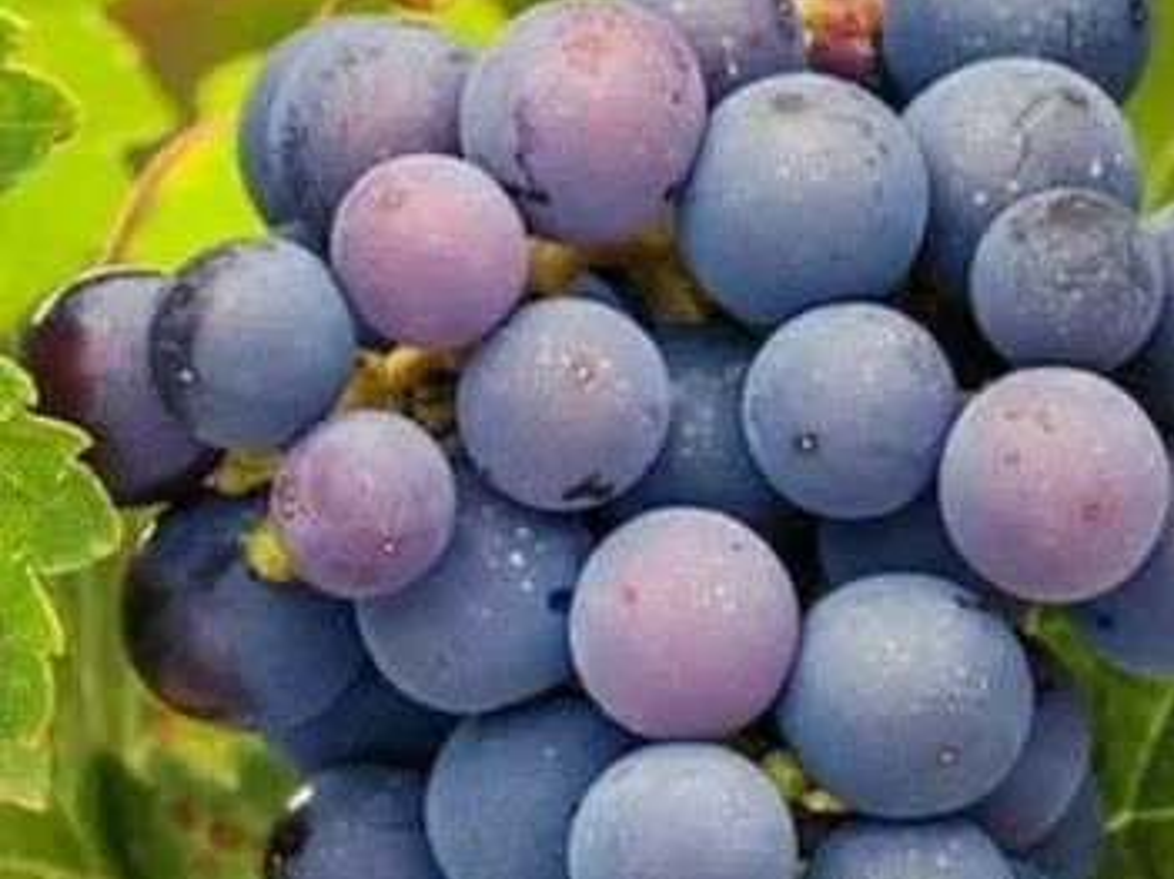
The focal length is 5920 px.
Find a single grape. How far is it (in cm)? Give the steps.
Pixel: (908, 696)
Edges: (804, 633), (1015, 760)
Size in the image = sqrt((1015 - 804)^2 + (760 - 633)^2) = 246 px
Actual size: about 1.3 cm
Distance from the camera = focal length * actual size / size in the image = 5920 * 1.3 / 246 = 31.3 cm
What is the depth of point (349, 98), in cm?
33.5
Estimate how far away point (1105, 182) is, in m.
0.331
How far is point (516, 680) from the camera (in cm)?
33.1
